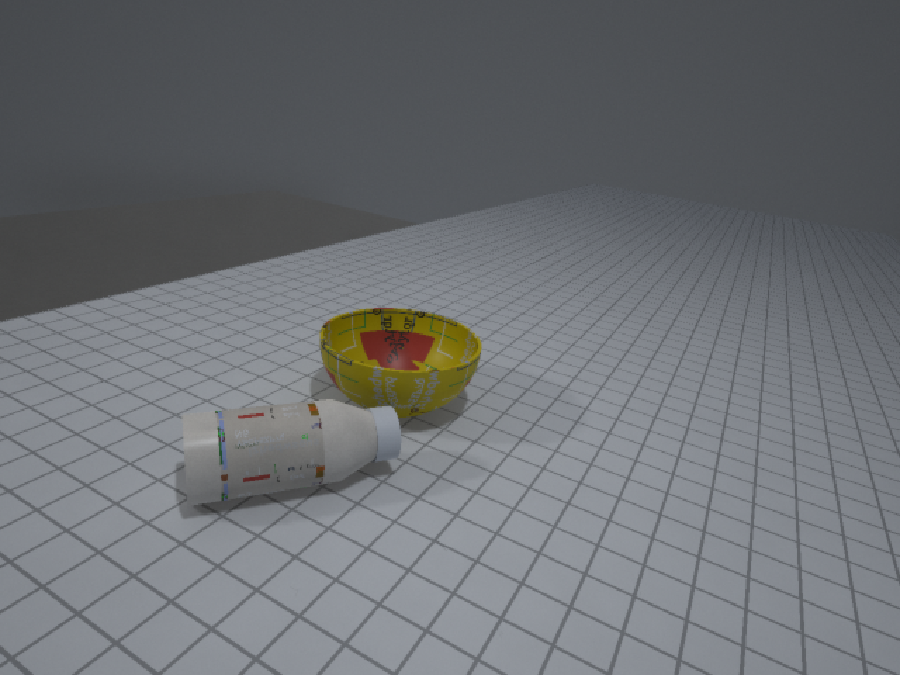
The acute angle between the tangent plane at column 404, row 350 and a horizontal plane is 54°.
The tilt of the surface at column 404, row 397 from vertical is 20°.
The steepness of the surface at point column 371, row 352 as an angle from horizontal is 53°.
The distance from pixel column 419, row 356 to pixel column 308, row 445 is 6 inches.
